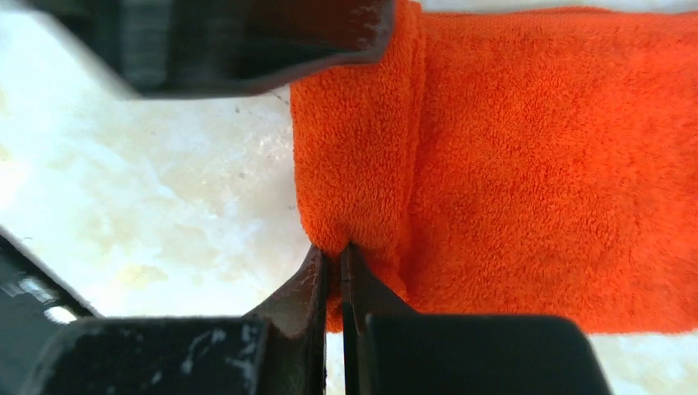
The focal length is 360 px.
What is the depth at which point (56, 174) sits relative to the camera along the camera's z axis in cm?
15.3

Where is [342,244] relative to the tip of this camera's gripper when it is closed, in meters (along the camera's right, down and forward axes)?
(0.002, -0.004, -0.019)

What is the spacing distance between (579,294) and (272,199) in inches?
5.62

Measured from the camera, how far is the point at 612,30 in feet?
0.448

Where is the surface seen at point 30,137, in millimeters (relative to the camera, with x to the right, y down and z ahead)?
(-135, -26, 149)

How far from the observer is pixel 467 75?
14.0cm

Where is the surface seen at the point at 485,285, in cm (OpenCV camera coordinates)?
(5.9, 3.7, 15.4)

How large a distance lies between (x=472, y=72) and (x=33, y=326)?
23.0 cm

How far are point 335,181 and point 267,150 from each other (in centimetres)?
4.5

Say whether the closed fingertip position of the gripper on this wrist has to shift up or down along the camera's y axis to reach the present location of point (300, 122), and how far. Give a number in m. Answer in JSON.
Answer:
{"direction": "up", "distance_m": 0.047}

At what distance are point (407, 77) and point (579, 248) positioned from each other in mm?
105

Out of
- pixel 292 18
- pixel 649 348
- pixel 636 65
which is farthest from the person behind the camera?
pixel 649 348

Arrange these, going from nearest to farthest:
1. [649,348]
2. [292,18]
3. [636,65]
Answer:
[292,18] → [636,65] → [649,348]

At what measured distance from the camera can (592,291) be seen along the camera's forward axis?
0.509 feet

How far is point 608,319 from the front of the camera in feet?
0.517

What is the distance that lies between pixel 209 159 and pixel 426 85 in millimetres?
97

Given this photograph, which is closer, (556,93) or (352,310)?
(352,310)

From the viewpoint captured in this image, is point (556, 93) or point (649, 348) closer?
point (556, 93)

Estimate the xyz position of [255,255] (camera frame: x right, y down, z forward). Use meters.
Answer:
(-0.044, 0.026, 0.166)

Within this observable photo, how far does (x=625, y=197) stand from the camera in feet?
0.489

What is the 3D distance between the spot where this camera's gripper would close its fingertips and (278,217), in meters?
0.034

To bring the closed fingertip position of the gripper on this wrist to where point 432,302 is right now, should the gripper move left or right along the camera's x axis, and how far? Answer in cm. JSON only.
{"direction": "right", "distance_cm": 4.0}

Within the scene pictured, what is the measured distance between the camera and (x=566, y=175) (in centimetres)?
14.7

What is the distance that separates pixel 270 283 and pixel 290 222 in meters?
0.032

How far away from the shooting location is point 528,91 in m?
0.141

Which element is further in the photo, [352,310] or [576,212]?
[576,212]

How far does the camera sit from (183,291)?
16.9 centimetres
